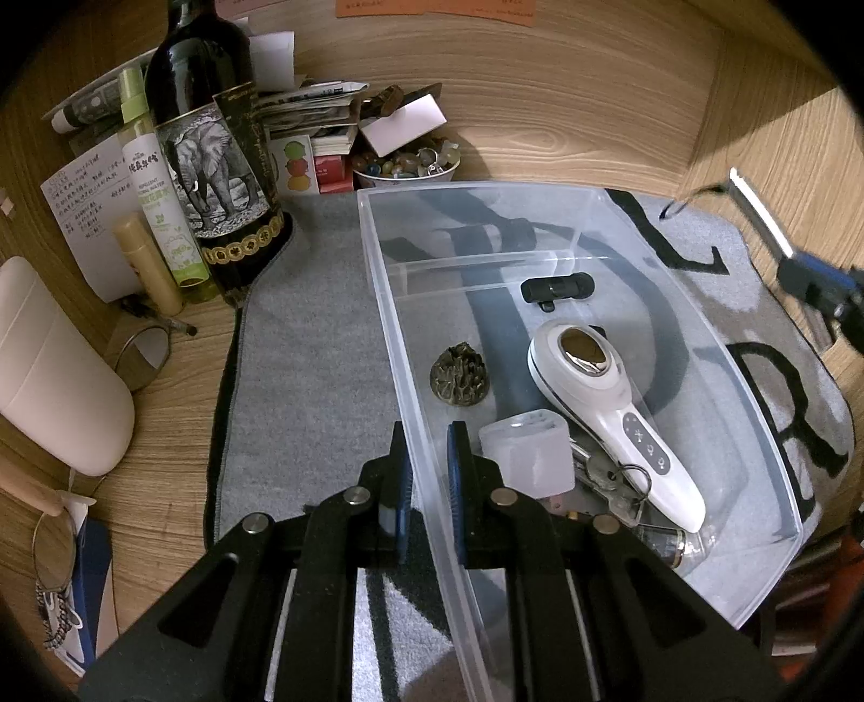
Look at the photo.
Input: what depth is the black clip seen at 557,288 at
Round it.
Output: 21 centimeters
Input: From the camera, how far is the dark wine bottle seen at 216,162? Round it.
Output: 14 centimeters
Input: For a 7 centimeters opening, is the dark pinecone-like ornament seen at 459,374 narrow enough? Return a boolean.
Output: True
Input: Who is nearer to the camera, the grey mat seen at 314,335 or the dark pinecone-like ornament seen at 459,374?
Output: The dark pinecone-like ornament
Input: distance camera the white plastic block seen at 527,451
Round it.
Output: 13 centimeters
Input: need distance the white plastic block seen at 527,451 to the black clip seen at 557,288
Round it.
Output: 12 centimeters
